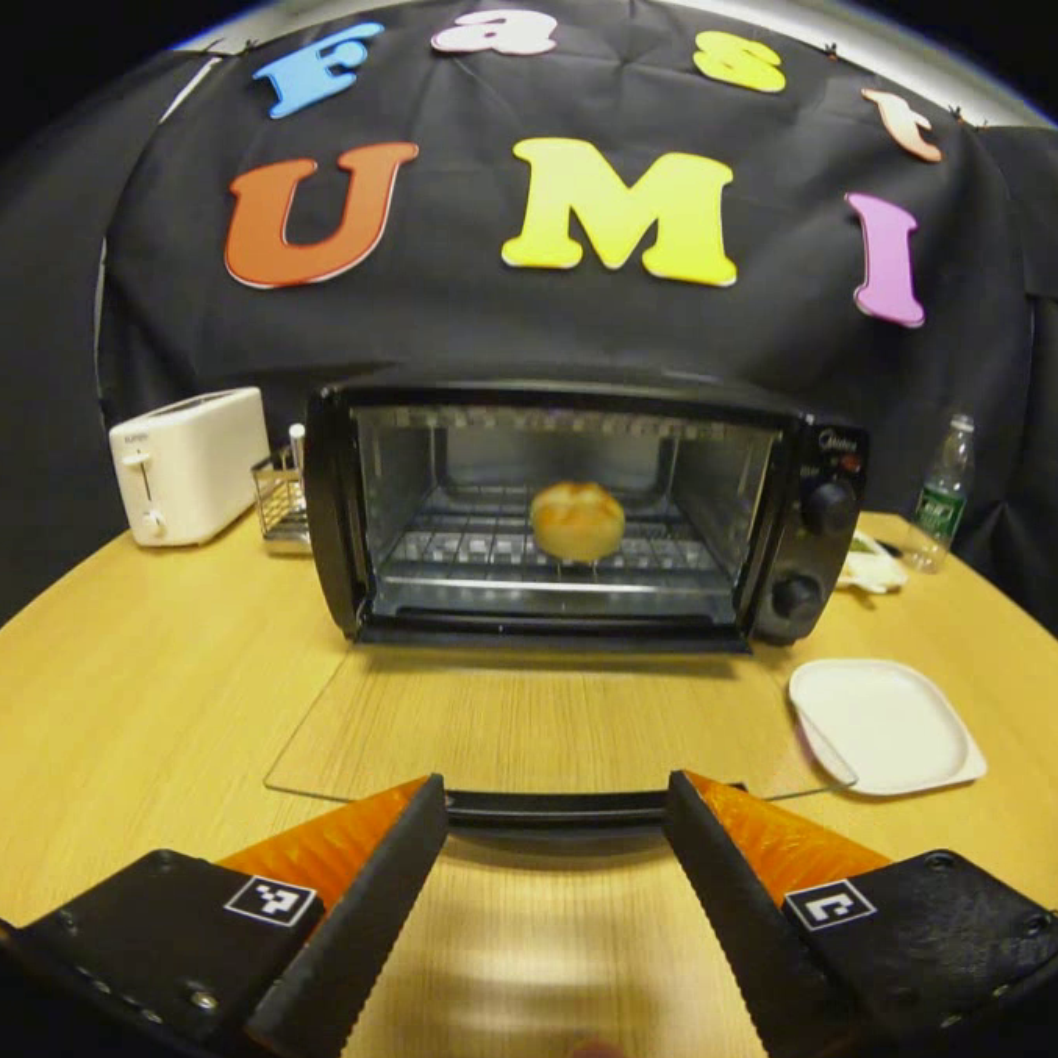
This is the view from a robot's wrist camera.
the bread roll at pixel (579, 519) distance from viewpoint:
33.1 centimeters.
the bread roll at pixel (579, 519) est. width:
6.4 centimeters.
